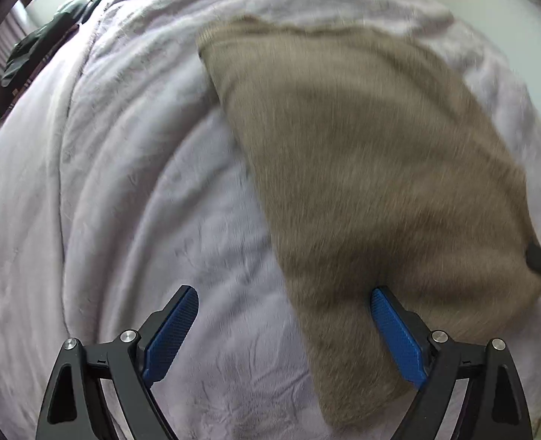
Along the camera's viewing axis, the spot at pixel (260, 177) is 128 mm out.
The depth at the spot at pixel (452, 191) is 111 mm.
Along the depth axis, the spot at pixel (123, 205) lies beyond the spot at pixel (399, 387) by 53 mm.
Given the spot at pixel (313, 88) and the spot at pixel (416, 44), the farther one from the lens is the spot at pixel (416, 44).
